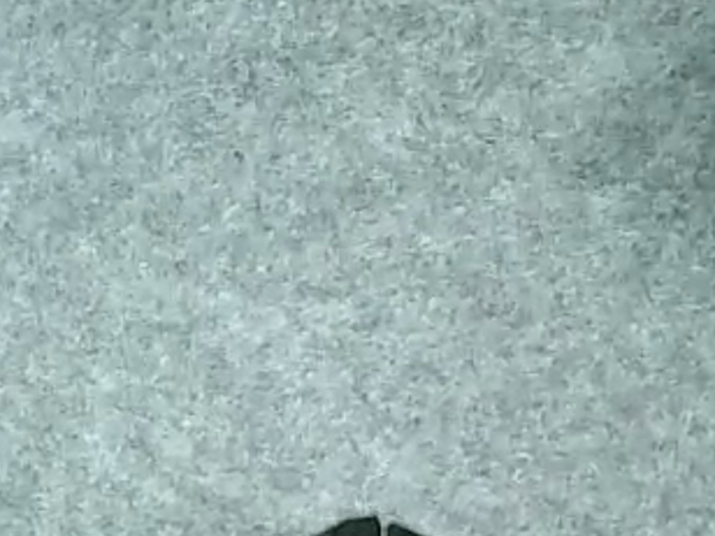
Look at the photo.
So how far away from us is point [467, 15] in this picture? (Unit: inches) 9.2 inches.
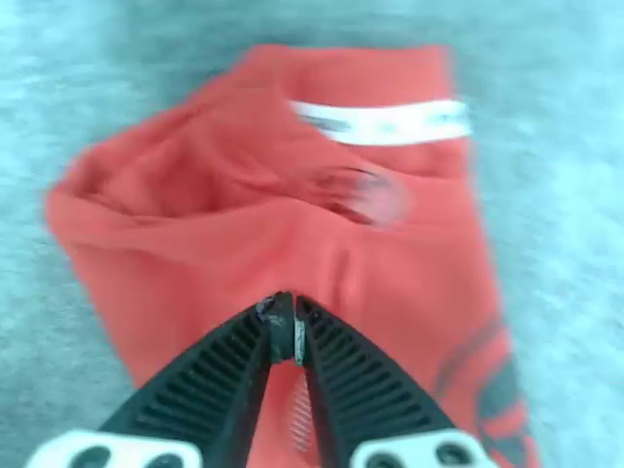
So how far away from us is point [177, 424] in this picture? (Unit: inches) 3.2 inches.
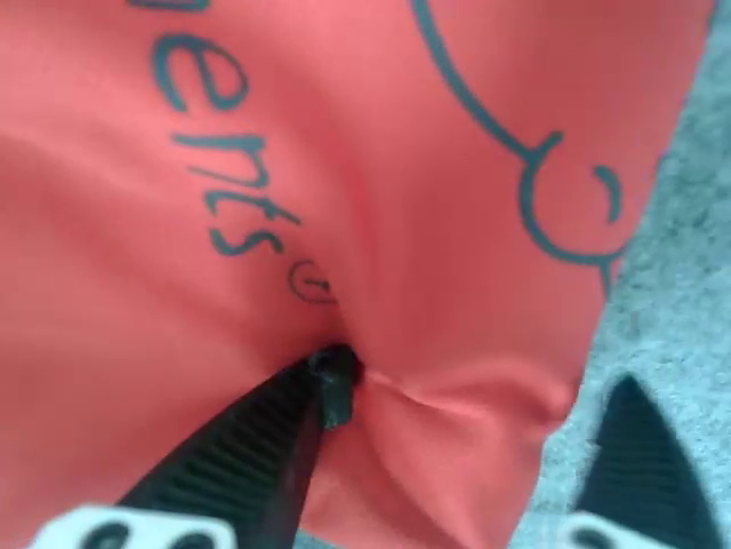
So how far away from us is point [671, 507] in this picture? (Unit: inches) 3.0 inches.
